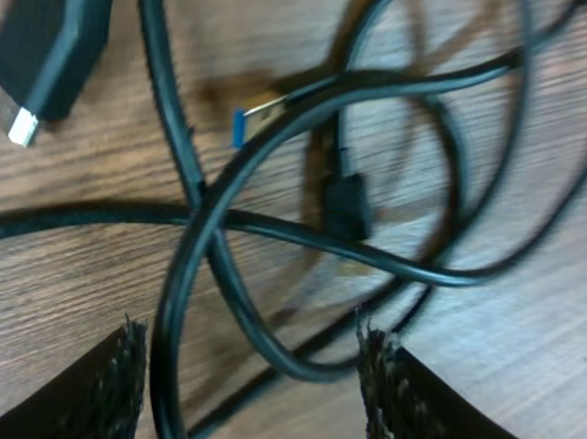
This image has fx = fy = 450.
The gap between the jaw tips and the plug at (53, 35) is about 75 millimeters.
